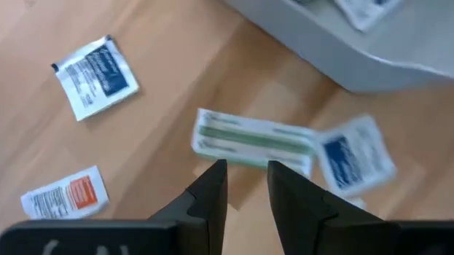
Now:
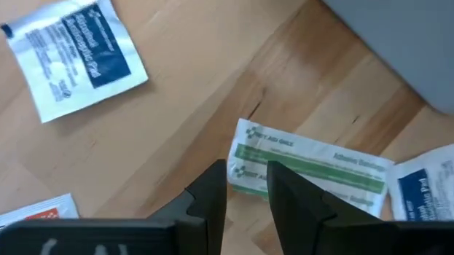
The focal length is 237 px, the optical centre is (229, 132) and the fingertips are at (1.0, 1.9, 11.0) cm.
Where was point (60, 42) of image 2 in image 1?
[84, 70]
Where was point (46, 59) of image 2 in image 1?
[77, 82]
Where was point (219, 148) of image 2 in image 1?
[188, 130]
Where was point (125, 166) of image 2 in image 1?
[129, 145]
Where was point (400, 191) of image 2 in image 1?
[325, 153]
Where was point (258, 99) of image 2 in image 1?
[213, 94]
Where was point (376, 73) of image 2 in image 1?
[299, 67]
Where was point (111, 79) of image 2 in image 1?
[116, 90]
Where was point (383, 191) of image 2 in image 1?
[312, 154]
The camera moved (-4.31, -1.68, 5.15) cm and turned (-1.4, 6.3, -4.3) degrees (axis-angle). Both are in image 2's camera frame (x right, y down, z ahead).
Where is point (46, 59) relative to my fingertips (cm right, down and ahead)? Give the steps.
Match in image 1: (77, 82)
Lens distortion: small
Without the rotation = (77, 82) rotated by (1.4, -6.3, 4.3) degrees = (41, 58)
Disparity in x = 41 - 46 = -5 px, too small to triangulate
Depth by eye: about 10.9 cm
Right of the camera = (x - centre x) * depth / focal length = (46 - 229) * 10.9 / 237 = -8.4 cm
Down from the camera = (y - centre y) * depth / focal length = (59 - 132) * 10.9 / 237 = -3.4 cm
From the fingertips = (right, down, depth) - fingertips = (-8.4, -3.4, 10.9) - (1.0, 1.9, 11.0) = (-9.4, -5.3, -0.1) cm
If I closed now, would that point be between the fingertips? no
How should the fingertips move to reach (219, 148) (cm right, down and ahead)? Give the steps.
Match in image 1: (188, 130)
Lens distortion: small
Without the rotation = (188, 130) rotated by (1.4, -6.3, 4.3) degrees = (161, 120)
Disparity in x = 161 - 219 = -58 px
Pixels from centre = 161 - 229 = -68 px
Depth = (focal length * move right - pixels from centre * move ahead) / disparity = (237 * (-4.31) - (-68) * 5.15) / (-58) = (-1021.47 - (-350.2)) / (-58) = -671.27 / (-58) = 11.6 cm
Right of the camera = (x - centre x) * depth / focal length = (219 - 229) * 11.6 / 237 = -0.5 cm
Down from the camera = (y - centre y) * depth / focal length = (148 - 132) * 11.6 / 237 = 0.8 cm
From the fingertips = (right, down, depth) - fingertips = (-0.5, 0.8, 11.6) - (1.0, 1.9, 11.0) = (-1.5, -1.1, 0.6) cm
If I closed now, would that point be between the fingertips? maybe
